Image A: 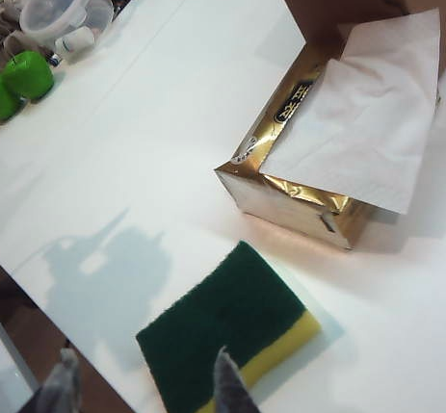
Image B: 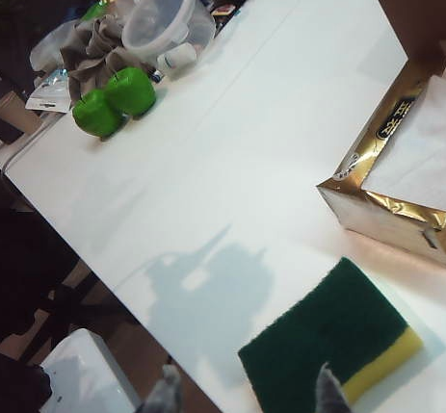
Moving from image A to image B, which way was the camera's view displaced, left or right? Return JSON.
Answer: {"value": "left"}
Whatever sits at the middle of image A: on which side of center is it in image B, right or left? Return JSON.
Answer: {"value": "right"}
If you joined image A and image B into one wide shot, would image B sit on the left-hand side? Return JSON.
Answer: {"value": "yes"}
